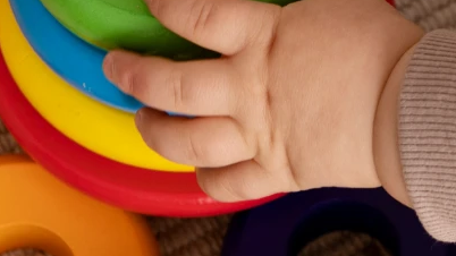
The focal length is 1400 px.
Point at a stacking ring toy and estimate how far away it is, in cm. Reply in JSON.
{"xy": [89, 54], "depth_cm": 41.2}
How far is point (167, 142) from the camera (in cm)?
40.5
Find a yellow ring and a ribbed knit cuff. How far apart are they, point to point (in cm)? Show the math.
Yellow ring: at (69, 101), depth ≈ 42.9 cm
Ribbed knit cuff: at (449, 133), depth ≈ 38.1 cm
Gap across the image ≈ 10.9 cm
Depth gap = 42.9 - 38.1 = 4.8 cm
Total distance = √(gap across the image² + depth gap²) = √(10.9² + 4.8²) = 11.9 cm
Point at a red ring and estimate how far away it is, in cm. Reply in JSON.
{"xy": [81, 159], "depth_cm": 43.6}
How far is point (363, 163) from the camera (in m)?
0.399
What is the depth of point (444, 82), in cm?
38.5
